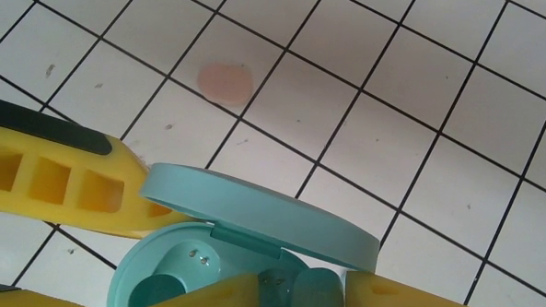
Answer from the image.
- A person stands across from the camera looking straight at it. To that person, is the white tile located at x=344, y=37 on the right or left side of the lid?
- Left.
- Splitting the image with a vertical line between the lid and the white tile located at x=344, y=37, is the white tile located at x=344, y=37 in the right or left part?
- Right.
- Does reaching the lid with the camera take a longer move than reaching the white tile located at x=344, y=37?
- No.
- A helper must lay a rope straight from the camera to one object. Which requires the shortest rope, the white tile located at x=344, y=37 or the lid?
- The lid.
